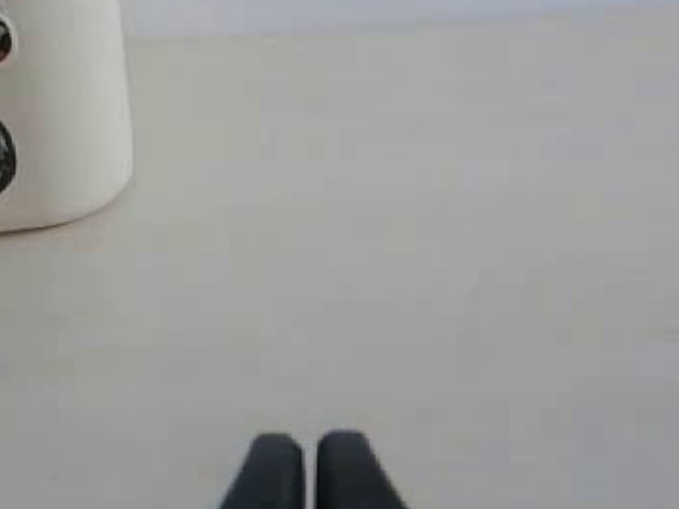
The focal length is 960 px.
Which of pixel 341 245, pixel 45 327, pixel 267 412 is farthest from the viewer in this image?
pixel 341 245

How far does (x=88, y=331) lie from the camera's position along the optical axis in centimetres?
41.7

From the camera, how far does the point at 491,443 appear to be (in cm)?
36.1

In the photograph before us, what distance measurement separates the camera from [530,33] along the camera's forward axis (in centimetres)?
66.9

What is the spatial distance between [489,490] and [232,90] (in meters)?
0.345

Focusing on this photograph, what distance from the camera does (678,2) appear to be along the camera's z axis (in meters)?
0.690

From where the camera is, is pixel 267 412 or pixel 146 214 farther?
pixel 146 214

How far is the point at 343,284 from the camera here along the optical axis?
1.445ft

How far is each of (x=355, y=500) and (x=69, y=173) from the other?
395 millimetres

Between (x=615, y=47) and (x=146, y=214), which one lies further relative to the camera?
(x=615, y=47)

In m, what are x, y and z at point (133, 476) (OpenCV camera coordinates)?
(-0.075, 0.081, 0.350)

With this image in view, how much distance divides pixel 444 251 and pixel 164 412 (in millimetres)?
159

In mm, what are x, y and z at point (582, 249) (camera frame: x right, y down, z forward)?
(116, -2, 460)

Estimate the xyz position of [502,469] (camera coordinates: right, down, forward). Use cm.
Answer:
(5.9, 7.8, 35.0)

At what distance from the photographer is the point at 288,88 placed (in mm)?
606

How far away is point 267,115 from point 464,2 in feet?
0.613

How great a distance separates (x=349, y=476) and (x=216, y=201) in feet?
1.332

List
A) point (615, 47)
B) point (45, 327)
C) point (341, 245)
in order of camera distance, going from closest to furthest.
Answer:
point (45, 327), point (341, 245), point (615, 47)

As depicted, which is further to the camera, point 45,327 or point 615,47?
point 615,47

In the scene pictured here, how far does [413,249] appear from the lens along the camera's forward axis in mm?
462

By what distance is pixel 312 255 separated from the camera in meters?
0.459

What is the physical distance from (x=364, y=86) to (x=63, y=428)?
318mm

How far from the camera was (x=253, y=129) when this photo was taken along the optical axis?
0.564m
